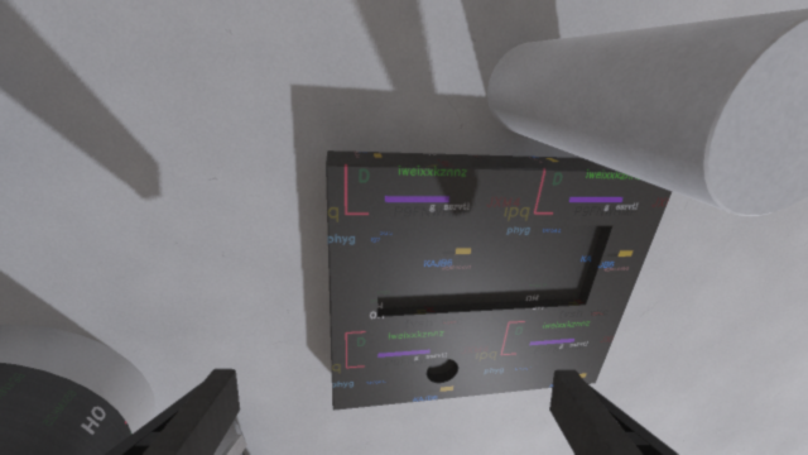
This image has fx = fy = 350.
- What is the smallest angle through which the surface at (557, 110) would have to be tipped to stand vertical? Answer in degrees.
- Roughly 0°
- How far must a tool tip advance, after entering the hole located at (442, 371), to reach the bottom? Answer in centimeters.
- Roughly 0.4 centimeters
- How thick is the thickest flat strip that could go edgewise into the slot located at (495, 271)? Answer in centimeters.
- Roughly 3.1 centimeters
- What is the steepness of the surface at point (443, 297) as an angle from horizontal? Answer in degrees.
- Roughly 0°
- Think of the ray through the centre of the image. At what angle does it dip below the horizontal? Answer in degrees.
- Roughly 63°
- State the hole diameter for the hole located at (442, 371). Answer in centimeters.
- Roughly 1.2 centimeters
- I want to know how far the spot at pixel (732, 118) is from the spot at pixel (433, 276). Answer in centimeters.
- Roughly 8.3 centimeters
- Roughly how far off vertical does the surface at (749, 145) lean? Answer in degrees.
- Roughly 90°
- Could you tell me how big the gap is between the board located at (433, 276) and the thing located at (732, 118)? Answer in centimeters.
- Roughly 0.8 centimeters
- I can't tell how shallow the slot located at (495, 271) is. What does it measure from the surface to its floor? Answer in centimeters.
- Roughly 0.4 centimeters
